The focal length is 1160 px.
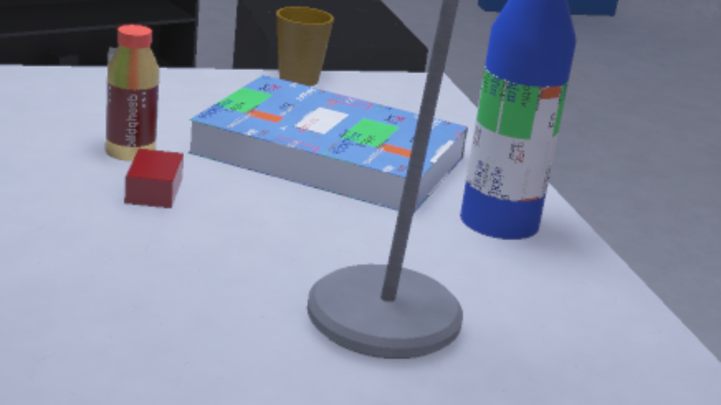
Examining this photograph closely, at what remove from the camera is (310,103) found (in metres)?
1.212

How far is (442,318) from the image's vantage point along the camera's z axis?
884mm

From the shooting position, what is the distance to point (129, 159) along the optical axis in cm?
111.7

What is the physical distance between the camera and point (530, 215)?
1.053m

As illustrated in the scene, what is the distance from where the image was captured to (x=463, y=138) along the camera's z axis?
1.209 m

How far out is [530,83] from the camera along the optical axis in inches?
39.03

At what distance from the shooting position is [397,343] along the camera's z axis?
0.850 m

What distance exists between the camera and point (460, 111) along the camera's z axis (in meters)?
1.345
